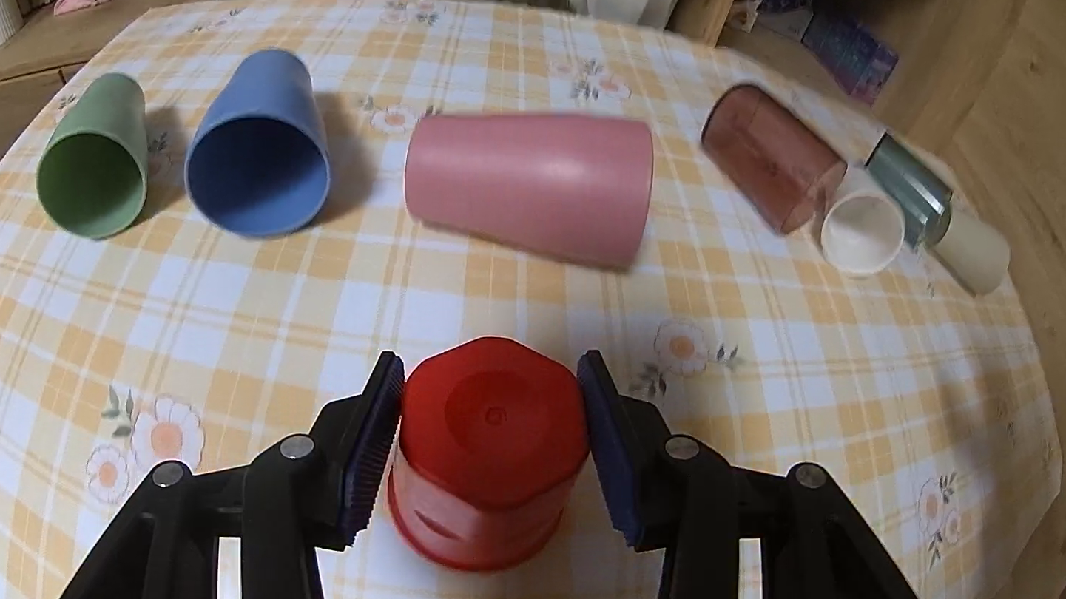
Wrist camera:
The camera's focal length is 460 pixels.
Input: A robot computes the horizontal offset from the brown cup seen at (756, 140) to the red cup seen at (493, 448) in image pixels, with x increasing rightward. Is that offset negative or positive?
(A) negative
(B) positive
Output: (A)
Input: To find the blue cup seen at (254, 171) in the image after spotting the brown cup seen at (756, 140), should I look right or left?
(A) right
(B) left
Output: (B)
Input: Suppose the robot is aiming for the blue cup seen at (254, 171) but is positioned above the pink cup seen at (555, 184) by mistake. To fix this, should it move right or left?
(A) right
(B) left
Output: (B)
